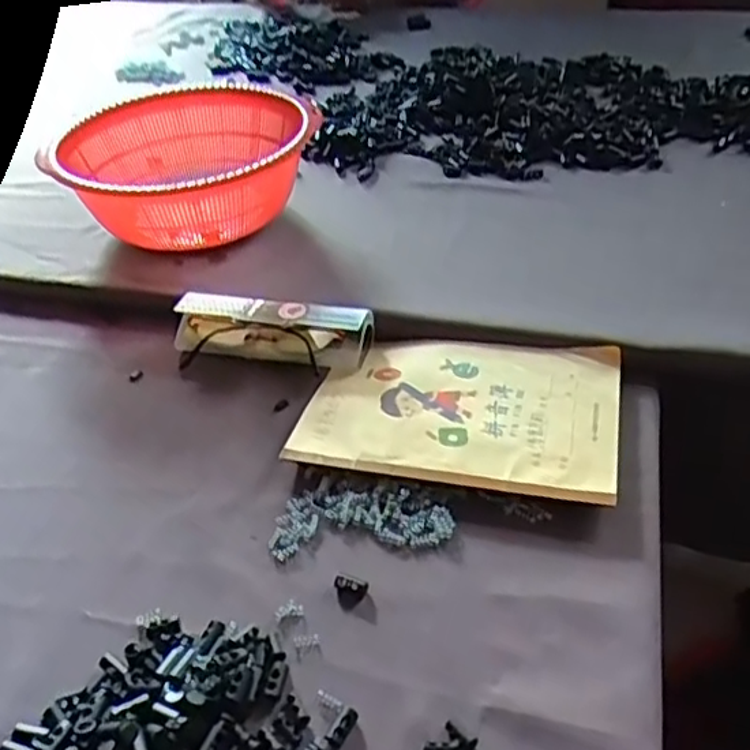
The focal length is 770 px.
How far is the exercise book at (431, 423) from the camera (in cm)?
52.1
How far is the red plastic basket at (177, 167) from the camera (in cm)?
74.8
